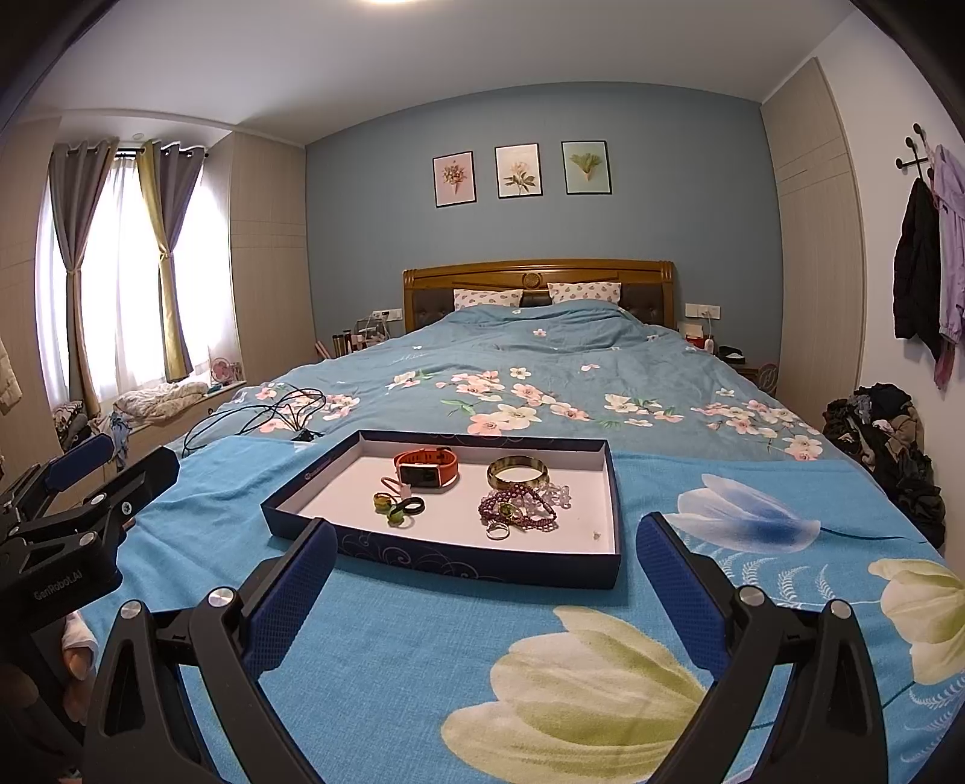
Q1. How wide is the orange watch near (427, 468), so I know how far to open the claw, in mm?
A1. 63 mm

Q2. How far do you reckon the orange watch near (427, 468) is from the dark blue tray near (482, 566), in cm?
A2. 14.4 cm

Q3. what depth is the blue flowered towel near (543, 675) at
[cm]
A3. 16.5 cm

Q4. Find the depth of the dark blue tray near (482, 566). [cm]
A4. 23.8 cm

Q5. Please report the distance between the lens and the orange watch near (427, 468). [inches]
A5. 14.2 in

